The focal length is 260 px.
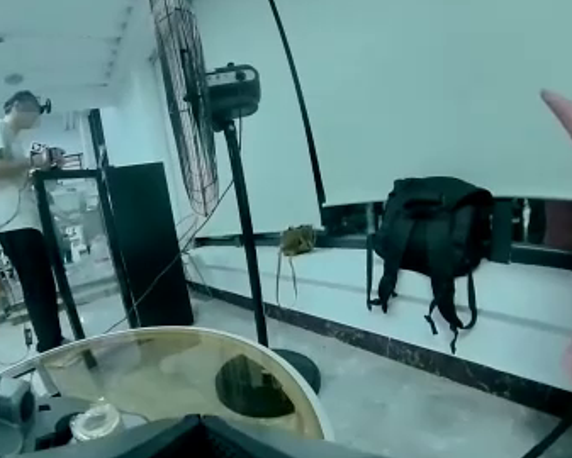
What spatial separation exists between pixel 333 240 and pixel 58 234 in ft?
4.771

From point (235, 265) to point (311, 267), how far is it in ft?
2.232

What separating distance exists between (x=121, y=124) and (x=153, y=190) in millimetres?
2478

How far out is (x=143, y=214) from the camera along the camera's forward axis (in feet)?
4.303

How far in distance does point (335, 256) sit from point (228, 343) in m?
1.015

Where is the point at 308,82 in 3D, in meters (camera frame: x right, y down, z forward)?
(0.144, -0.773, 1.366)

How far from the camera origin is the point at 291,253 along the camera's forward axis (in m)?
1.424

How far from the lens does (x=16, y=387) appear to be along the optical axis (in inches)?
2.76

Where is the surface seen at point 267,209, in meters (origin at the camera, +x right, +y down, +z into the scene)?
(-0.122, -0.132, 1.769)

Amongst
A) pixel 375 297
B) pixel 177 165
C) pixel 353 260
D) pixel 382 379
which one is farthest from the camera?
pixel 177 165

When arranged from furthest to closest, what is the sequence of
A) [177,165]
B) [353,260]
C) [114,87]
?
[114,87]
[177,165]
[353,260]

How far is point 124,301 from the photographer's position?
1.209 metres

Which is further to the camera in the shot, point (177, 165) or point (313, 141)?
point (177, 165)

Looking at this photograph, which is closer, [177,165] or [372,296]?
[372,296]

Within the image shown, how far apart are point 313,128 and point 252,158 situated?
51.6cm

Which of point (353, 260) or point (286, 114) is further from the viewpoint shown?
point (286, 114)

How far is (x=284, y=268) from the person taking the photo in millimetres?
1398

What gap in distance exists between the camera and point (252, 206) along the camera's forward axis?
1864 mm

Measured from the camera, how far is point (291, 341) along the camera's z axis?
1230mm

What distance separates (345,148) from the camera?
131.7 cm

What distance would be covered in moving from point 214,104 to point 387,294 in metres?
0.866

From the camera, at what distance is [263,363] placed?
0.317m

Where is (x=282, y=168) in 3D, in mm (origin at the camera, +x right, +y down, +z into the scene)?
(-15, -364, 1613)
